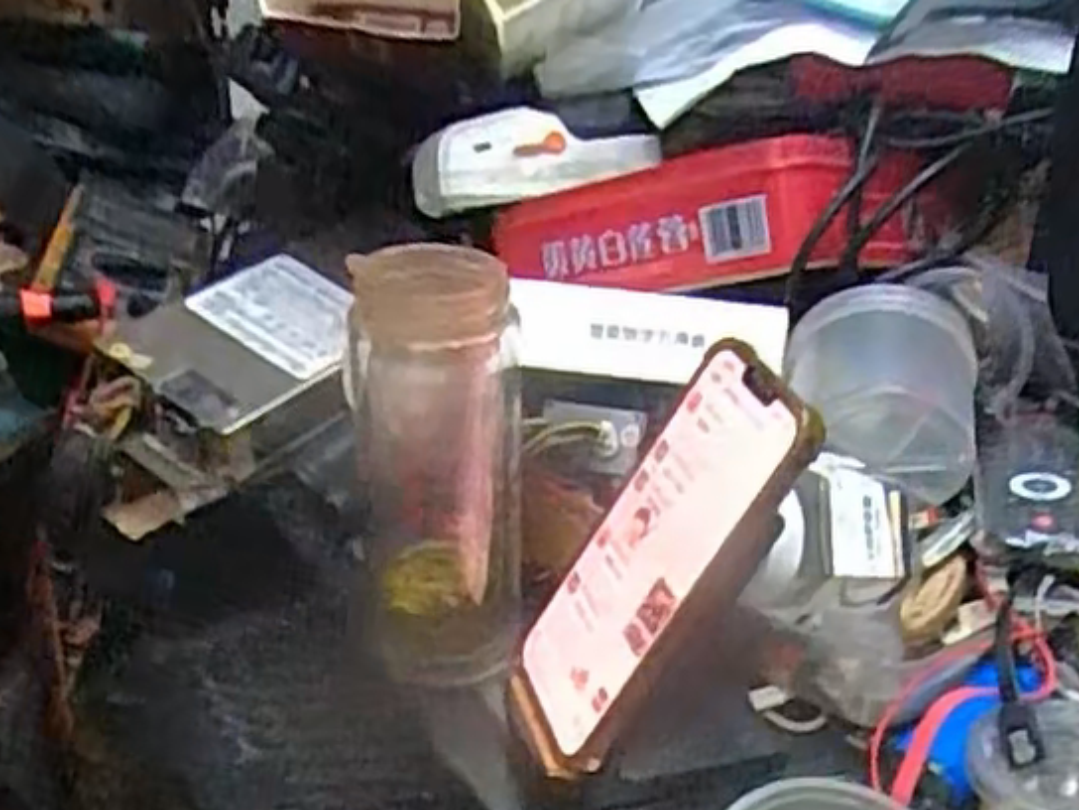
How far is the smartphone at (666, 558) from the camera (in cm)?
48.0
